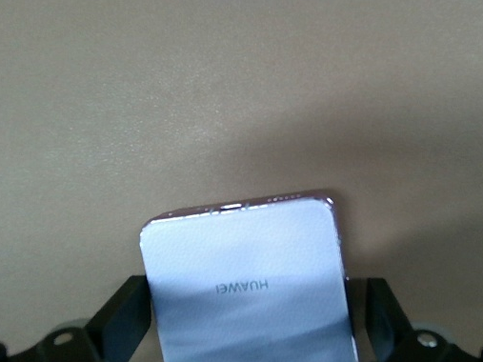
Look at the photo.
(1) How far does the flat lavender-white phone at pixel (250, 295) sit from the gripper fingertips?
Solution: around 2.8cm
